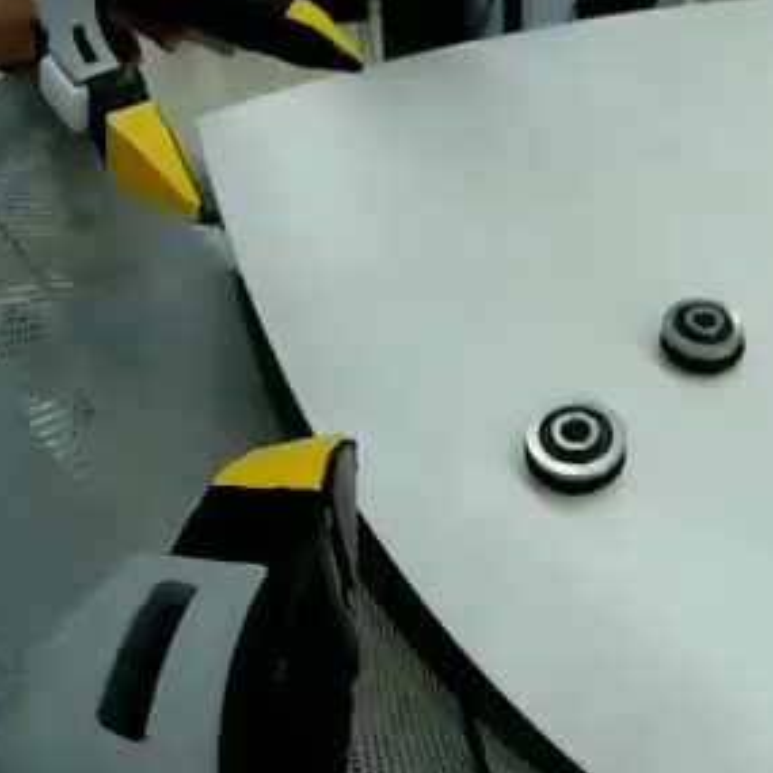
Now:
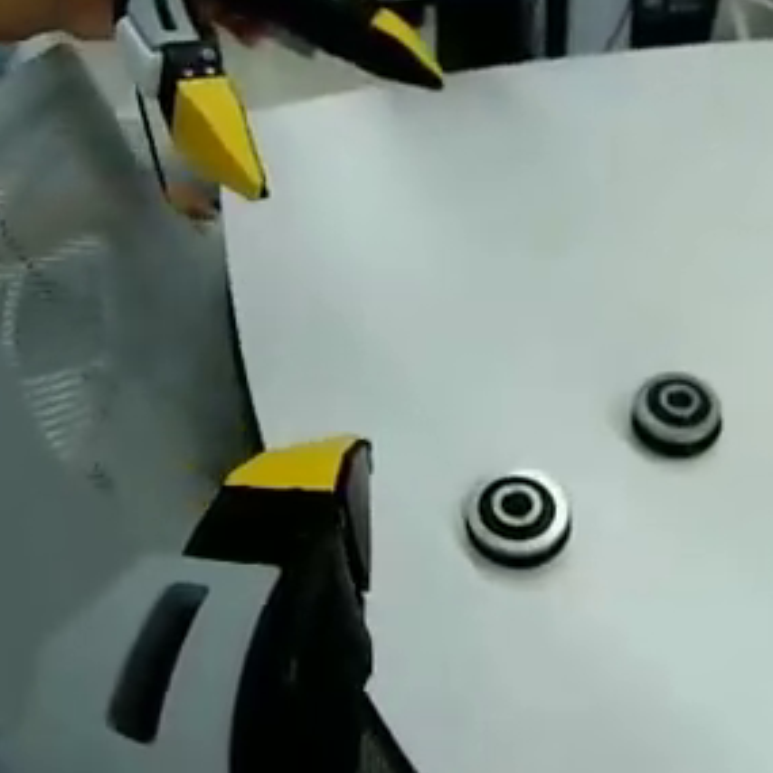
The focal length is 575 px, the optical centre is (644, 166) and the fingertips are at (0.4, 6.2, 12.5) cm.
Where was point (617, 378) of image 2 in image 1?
[638, 309]
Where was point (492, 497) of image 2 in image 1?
[551, 426]
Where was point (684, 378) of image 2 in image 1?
[706, 301]
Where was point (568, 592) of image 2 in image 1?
[628, 516]
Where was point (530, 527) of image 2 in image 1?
[589, 451]
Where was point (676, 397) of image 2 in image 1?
[701, 318]
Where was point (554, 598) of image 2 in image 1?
[616, 522]
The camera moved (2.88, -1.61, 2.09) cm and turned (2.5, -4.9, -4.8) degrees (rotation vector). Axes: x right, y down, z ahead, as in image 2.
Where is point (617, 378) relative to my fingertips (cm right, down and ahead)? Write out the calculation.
Same point in image 1: (638, 309)
Lens distortion: small
With the camera's turn undone = (638, 309) rotated by (-2.5, 4.9, 4.8) degrees = (674, 337)
Shift in x = 674 - 617 = 57 px
Pixels from centre = 674 - 644 = 30 px
Depth = (focal length × move right - pixels from centre × move ahead) / shift = (575 × 2.88 - 30 × 2.09) / 57 = (1656 - 62.7) / 57 = 1593.3 / 57 = 28.0 cm
Right of the camera ≈ -1.4 cm
Down from the camera ≈ 10.9 cm
Offset = (right, down, depth) - fingertips = (-1.4, 10.9, 28.0) - (0.4, 6.2, 12.5) = (-1.8, 4.7, 15.5) cm
Is that point where the fingertips would close? no
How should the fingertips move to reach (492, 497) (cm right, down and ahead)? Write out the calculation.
Same point in image 1: (551, 426)
Lens distortion: too large to triangulate
Depth ≈ 19.2 cm
Right of the camera ≈ -5.9 cm
Down from the camera ≈ 12.9 cm
Offset = (right, down, depth) - fingertips = (-5.9, 12.9, 19.2) - (0.4, 6.2, 12.5) = (-6.3, 6.7, 6.7) cm
Is that point where the fingertips would close? no
